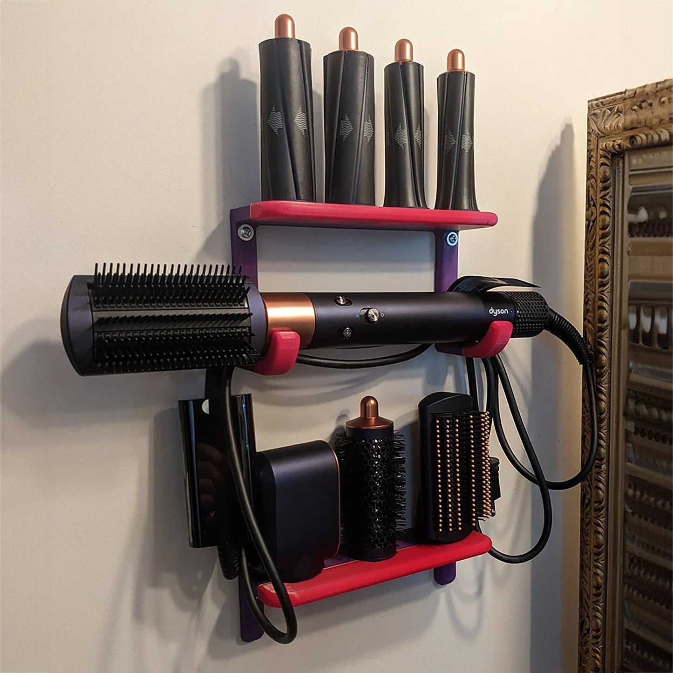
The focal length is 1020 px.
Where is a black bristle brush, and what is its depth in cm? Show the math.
Location: (159, 318)
Endpoints: (60, 320), (264, 326)
Size in the image = sqrt((264 - 60)**2 + (326 - 320)**2) = 204 px
Physical size ~ 14.2 cm
Distance from the camera = focal length * physical size / size in the image = 1020 * 14.2 / 204 = 71.0 cm
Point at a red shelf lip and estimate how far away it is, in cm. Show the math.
Location: (364, 215)
Endpoints: (249, 211), (496, 221)
Size in the image = sqrt((496 - 249)**2 + (221 - 211)**2) = 247 px
Physical size ~ 19.0 cm
Distance from the camera = focal length * physical size / size in the image = 1020 * 19.0 / 247 = 78.5 cm
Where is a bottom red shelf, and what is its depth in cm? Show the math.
Location: (377, 571)
Endpoints: (260, 600), (490, 541)
Size in the image = sqrt((490 - 260)**2 + (600 - 541)**2) = 237 px
Physical size ~ 19.1 cm
Distance from the camera = focal length * physical size / size in the image = 1020 * 19.1 / 237 = 82.2 cm
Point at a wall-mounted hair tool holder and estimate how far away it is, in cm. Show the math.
Location: (287, 352)
Endpoints: (358, 207), (361, 588)
Size in the image = sqrt((361 - 358)**2 + (588 - 207)**2) = 381 px
Physical size ~ 30.1 cm
Distance from the camera = focal length * physical size / size in the image = 1020 * 30.1 / 381 = 80.6 cm
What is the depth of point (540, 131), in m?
0.949
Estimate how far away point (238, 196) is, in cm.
80.8
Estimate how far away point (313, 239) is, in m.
0.841
